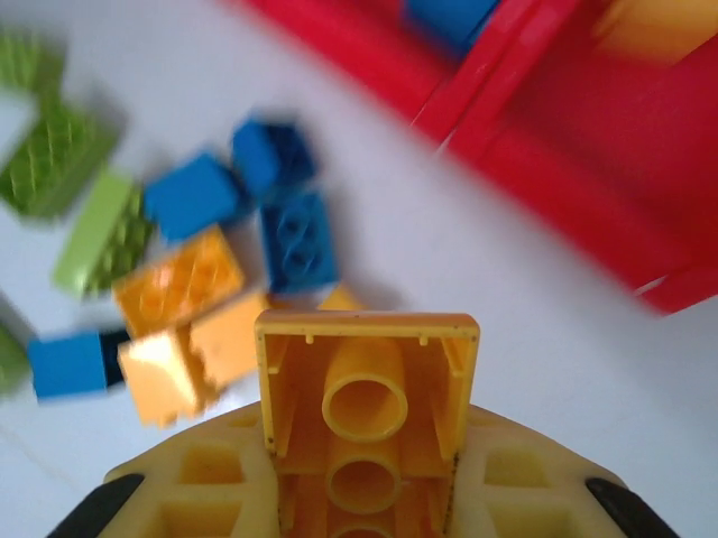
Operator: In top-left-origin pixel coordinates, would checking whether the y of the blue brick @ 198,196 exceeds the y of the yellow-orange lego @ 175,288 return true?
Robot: no
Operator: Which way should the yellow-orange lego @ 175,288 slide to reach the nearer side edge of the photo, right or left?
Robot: left
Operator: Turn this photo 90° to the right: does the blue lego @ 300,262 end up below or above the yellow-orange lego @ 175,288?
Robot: below
